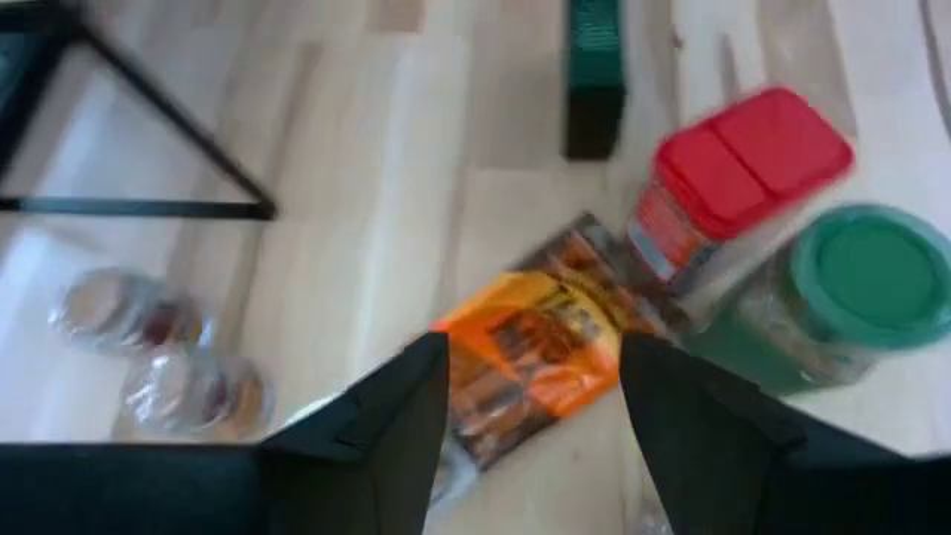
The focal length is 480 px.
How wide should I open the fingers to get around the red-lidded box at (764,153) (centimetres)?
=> The red-lidded box at (764,153) is approximately 4.4 centimetres in width.
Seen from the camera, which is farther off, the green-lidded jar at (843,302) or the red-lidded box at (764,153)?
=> Between the green-lidded jar at (843,302) and the red-lidded box at (764,153), the more distant from the lens is the red-lidded box.
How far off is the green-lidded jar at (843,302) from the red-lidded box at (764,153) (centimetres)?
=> Taking depth into account, the red-lidded box at (764,153) and the green-lidded jar at (843,302) are 7.1 centimetres apart.
